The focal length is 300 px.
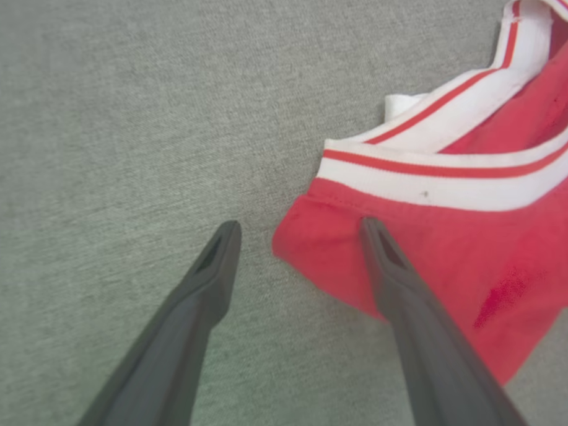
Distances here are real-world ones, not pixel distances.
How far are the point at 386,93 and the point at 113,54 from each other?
129 mm

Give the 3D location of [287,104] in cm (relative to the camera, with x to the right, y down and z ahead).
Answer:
(0.2, -5.0, 13.8)

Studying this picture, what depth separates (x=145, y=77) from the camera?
142 millimetres

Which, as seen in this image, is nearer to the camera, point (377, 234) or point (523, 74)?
point (377, 234)

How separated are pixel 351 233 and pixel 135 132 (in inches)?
4.01

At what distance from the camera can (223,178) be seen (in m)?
0.13

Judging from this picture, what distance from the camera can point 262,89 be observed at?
0.14 m

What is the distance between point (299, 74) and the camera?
0.463 ft

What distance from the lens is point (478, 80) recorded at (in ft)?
0.39

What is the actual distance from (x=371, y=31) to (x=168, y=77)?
0.332ft

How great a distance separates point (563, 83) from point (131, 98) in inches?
7.37

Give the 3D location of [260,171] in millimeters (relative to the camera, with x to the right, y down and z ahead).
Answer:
(-10, -18, 132)

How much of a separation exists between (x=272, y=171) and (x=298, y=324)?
0.07 metres

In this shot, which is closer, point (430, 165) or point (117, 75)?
point (430, 165)

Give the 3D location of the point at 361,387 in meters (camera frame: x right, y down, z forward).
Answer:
(0.032, 0.072, 0.123)

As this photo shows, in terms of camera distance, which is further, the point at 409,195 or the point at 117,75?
the point at 117,75

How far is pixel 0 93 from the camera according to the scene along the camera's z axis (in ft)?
0.47

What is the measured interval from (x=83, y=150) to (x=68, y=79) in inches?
1.45

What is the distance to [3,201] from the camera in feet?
0.43

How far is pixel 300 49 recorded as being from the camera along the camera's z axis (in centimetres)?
14.4

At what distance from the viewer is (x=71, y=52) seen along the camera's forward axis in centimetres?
14.6
